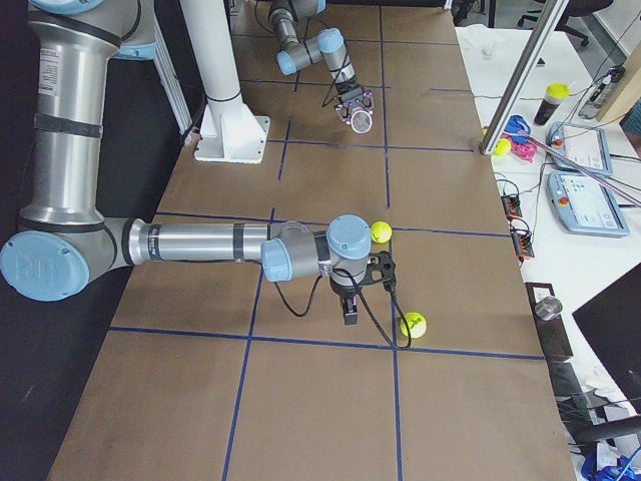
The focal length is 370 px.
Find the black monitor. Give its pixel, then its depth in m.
(612, 319), 0.878 m
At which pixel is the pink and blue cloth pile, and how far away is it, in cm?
(518, 129), 164.1 cm
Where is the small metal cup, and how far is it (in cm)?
(547, 309), 107.6 cm
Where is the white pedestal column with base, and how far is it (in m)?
(229, 132), 1.372 m
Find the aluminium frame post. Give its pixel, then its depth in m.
(550, 16), 1.019 m
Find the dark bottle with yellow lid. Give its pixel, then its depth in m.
(555, 92), 1.562 m
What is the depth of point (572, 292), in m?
1.22
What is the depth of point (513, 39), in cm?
212.8
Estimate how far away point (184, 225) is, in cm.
74.8
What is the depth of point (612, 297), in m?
0.87
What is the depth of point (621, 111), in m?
1.67
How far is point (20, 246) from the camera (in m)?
0.55
